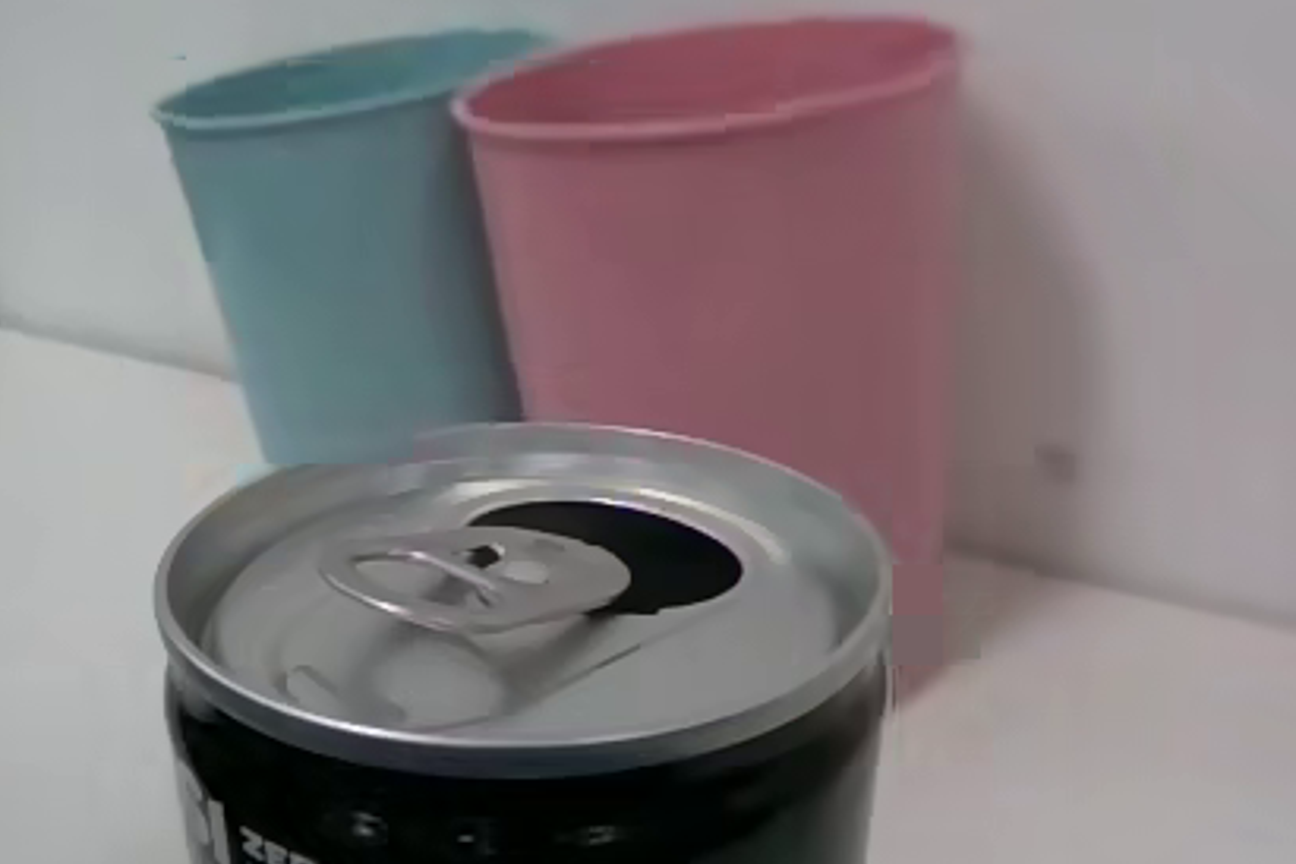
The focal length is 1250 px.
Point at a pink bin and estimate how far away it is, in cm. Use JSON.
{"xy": [789, 244], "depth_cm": 35.1}
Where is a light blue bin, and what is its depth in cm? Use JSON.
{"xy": [342, 234], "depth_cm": 45.4}
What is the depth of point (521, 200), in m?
0.377
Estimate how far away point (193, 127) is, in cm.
45.4
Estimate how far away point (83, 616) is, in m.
0.585
